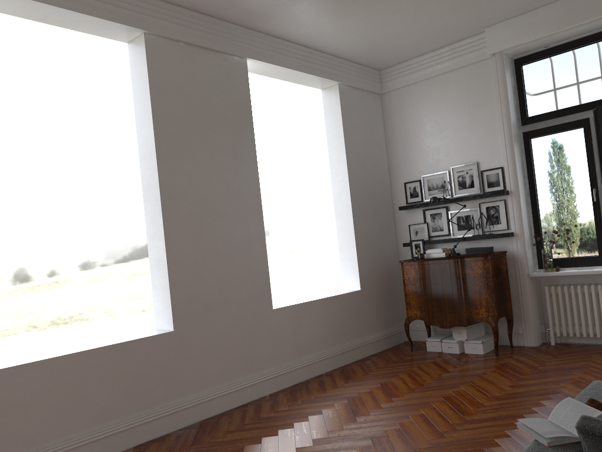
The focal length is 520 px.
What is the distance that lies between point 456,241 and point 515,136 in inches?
59.1

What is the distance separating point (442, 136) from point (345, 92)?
4.77ft

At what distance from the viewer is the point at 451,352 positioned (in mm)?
6542

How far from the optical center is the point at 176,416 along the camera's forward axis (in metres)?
4.70

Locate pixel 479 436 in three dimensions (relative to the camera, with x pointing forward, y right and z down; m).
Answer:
(3.81, 1.30, 1.45)

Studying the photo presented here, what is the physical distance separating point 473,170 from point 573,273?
1.75 metres

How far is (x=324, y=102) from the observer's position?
23.5ft

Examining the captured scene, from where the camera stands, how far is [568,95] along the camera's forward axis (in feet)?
20.6

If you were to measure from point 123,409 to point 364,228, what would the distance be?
13.0ft

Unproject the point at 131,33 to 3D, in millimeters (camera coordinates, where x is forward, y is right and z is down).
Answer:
(4834, -1567, -1891)

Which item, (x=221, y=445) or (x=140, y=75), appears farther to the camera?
(x=140, y=75)

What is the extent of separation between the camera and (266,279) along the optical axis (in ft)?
18.6

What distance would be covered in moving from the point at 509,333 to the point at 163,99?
4.88m

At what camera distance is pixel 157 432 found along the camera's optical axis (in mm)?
4546

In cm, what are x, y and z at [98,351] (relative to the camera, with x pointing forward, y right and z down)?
(424, -165, 92)

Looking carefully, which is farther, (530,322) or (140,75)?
(530,322)

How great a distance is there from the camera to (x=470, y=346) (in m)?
6.41

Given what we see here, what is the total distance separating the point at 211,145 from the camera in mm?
5302

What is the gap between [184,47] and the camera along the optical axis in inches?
203

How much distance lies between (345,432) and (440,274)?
2.91 meters

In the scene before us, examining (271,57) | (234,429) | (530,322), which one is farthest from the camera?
(530,322)

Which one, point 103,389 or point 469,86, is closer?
point 103,389

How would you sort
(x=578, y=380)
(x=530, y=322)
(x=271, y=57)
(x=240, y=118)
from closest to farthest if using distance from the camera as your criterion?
(x=578, y=380)
(x=240, y=118)
(x=271, y=57)
(x=530, y=322)
